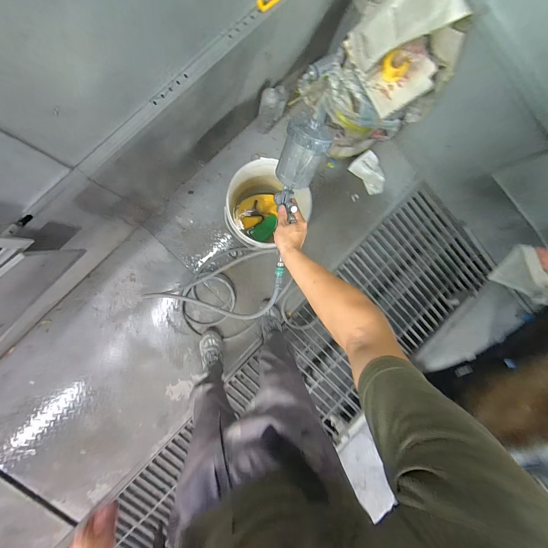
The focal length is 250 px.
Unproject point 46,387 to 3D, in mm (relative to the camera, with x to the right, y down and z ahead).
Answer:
(-1004, 503, 1099)

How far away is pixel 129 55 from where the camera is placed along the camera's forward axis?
48.7 centimetres

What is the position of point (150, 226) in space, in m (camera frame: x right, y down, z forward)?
(-0.550, -0.212, 1.113)

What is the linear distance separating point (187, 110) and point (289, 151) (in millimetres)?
392

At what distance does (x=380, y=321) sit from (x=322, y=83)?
3.313 feet

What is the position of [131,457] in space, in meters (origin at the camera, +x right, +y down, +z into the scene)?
(-0.647, 0.832, 1.131)

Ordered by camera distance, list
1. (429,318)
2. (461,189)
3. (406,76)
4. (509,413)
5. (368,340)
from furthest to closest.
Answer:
(429,318), (461,189), (406,76), (509,413), (368,340)

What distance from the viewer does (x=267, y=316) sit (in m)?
1.175

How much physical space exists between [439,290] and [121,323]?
1633 millimetres

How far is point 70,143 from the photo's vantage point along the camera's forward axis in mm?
518

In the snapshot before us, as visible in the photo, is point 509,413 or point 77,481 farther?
point 77,481

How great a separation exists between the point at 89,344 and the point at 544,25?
2040mm

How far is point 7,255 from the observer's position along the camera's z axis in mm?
490

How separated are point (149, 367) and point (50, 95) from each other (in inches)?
41.29

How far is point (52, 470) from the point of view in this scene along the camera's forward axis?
106.1 centimetres

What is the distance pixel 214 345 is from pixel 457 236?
1.423 metres

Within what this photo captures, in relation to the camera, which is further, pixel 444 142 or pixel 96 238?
pixel 444 142

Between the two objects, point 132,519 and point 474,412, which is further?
point 132,519

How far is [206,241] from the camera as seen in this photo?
3.863 ft

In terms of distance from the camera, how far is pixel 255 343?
4.093ft

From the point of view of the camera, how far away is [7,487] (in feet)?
3.384

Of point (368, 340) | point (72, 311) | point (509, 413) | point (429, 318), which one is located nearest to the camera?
point (368, 340)

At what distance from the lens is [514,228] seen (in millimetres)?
1110
